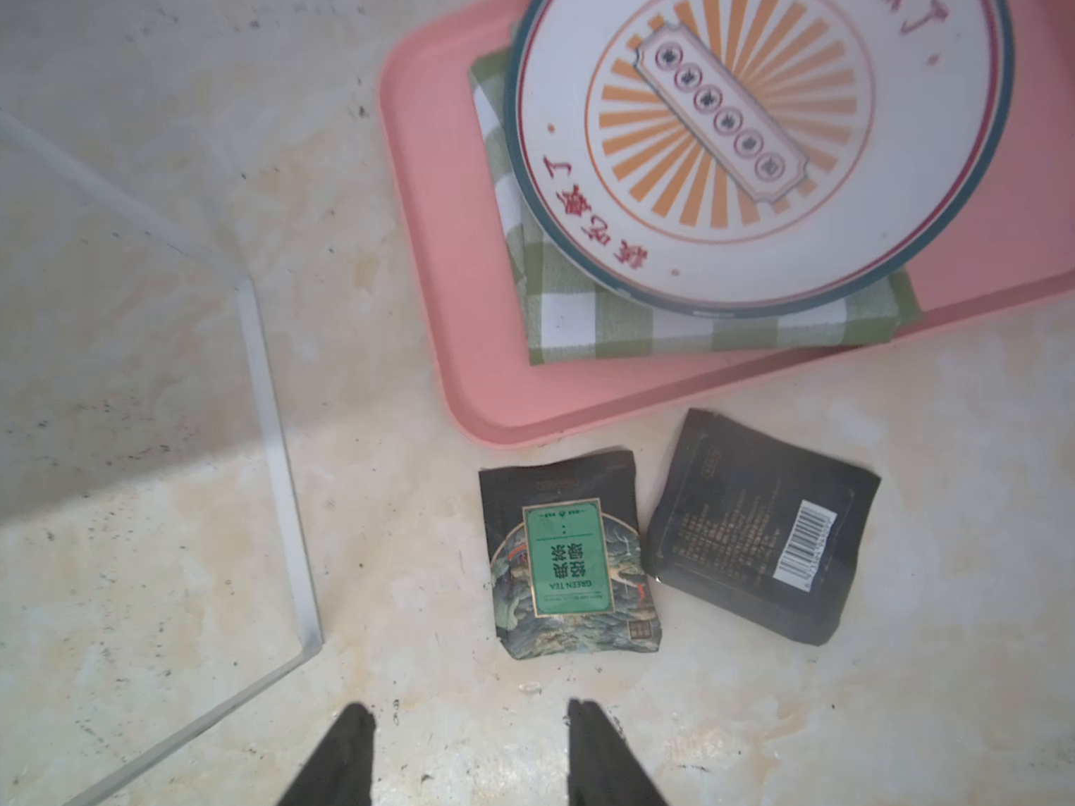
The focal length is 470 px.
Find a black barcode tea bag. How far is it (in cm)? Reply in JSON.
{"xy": [758, 526], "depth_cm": 21.3}
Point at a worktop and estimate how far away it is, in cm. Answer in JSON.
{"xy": [758, 724], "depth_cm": 21.0}
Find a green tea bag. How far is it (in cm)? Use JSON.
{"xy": [568, 556], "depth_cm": 22.6}
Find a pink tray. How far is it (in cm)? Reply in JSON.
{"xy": [444, 285], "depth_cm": 24.7}
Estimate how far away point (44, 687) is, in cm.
28.2
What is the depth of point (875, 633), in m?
0.20
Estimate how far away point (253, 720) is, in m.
0.26
